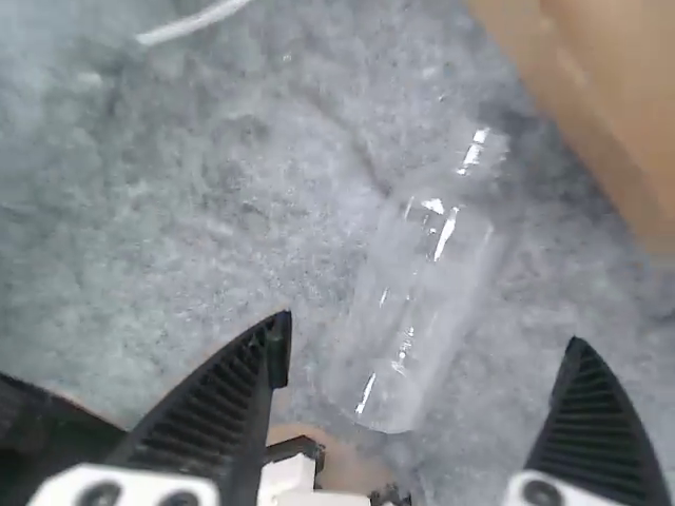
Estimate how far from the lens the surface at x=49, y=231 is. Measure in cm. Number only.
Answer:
18.8
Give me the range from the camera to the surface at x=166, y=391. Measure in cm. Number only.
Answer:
21.6
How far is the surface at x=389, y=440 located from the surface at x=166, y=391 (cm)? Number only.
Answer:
10.7
